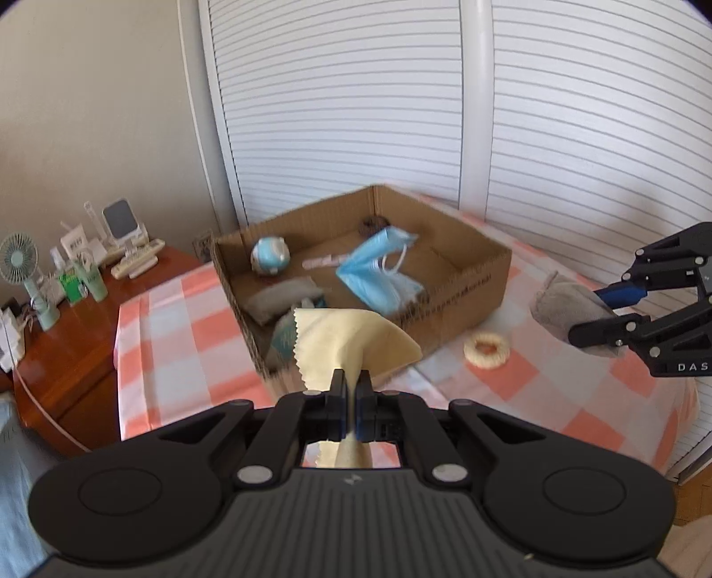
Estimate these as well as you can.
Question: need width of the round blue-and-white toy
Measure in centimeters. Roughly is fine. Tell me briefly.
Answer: 5 centimeters, roughly.

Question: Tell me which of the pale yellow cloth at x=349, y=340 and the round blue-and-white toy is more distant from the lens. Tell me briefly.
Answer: I'd go with the round blue-and-white toy.

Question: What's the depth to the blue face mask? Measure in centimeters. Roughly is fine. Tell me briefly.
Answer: About 33 centimeters.

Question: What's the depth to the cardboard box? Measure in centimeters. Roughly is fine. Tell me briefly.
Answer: It's roughly 27 centimeters from the lens.

